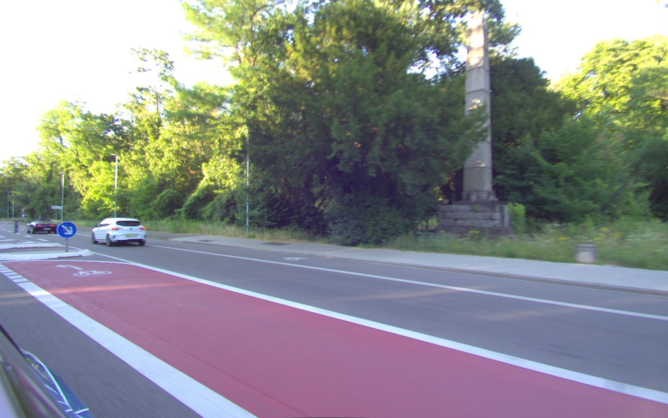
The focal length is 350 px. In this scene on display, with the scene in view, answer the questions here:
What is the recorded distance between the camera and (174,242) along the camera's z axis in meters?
21.8

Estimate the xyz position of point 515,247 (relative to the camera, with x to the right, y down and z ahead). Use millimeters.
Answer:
(6560, 1345, 12231)

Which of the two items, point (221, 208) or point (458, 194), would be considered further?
point (221, 208)

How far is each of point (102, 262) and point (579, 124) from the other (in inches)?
808

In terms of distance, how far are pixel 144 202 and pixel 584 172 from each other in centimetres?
3684

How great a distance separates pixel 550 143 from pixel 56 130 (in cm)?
6475

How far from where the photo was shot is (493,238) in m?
15.5

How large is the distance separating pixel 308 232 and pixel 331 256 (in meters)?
8.73

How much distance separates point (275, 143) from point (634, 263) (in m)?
13.1

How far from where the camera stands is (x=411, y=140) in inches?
476

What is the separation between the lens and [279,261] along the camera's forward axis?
12.0 metres

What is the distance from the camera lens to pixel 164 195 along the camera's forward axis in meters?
34.7

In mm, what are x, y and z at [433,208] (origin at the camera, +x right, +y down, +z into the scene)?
(5506, 7, 18278)

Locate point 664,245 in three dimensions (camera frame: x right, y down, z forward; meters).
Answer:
(10.53, 1.15, 10.89)

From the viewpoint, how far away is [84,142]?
49.1 meters

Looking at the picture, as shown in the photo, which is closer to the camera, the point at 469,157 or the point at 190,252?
the point at 469,157

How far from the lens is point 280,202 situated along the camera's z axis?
21.0m

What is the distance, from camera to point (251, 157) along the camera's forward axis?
16.1 metres

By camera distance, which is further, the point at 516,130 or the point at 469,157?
the point at 516,130

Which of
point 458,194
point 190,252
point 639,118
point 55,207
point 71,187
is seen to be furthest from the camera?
point 55,207

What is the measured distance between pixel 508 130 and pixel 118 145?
67314 millimetres

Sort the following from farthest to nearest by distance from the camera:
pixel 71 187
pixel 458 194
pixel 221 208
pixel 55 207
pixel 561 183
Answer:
pixel 55 207
pixel 71 187
pixel 221 208
pixel 458 194
pixel 561 183

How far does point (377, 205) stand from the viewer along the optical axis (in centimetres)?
1528
